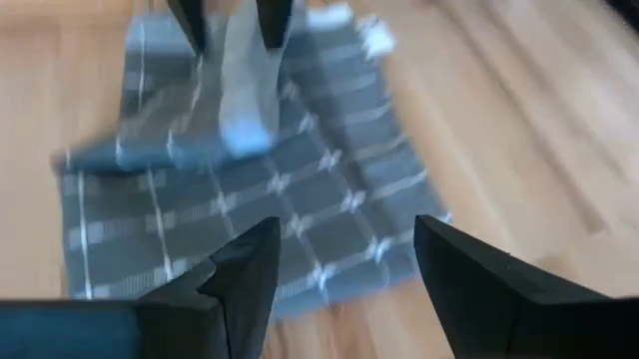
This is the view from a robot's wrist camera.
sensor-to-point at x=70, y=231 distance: 7.2 inches.
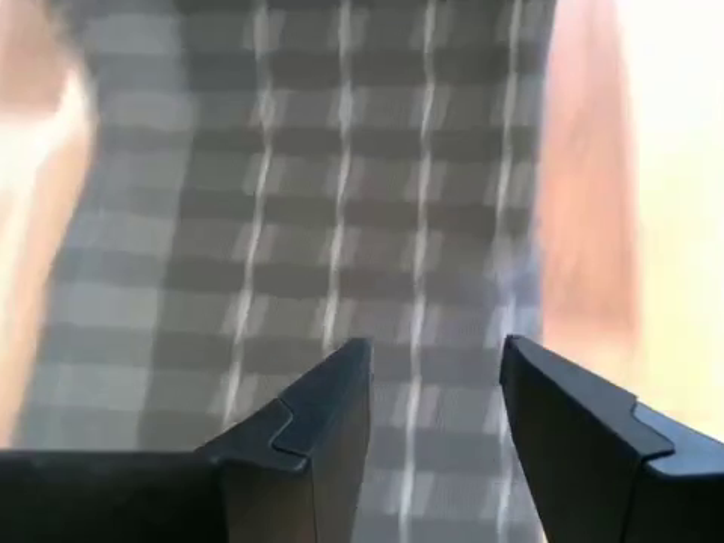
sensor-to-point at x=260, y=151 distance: 8.4 inches.
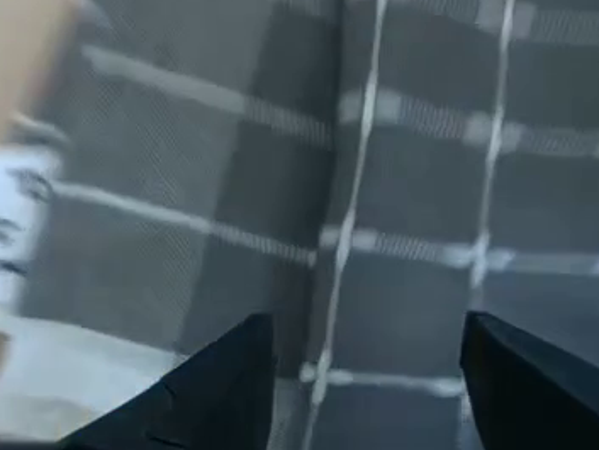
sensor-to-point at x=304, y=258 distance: 5.8 inches.
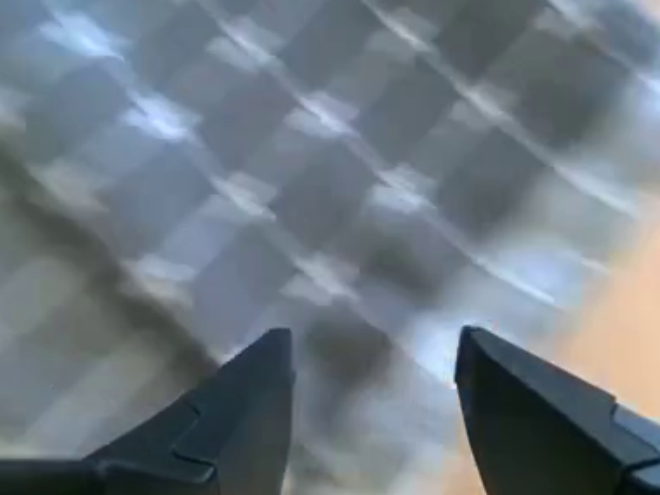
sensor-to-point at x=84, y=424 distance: 5.4 inches.
